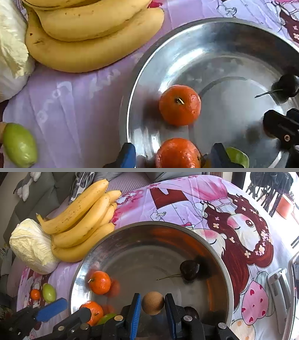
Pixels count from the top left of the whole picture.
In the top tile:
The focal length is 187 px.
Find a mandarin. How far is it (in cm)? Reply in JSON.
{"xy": [178, 162], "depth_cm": 13.4}
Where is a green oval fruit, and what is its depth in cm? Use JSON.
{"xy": [19, 145], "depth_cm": 13.7}
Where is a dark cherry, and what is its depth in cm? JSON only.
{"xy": [288, 84], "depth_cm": 18.8}
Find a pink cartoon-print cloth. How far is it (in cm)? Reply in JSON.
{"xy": [75, 110], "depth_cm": 17.9}
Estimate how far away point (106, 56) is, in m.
0.191
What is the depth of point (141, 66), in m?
0.166
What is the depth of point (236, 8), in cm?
25.2
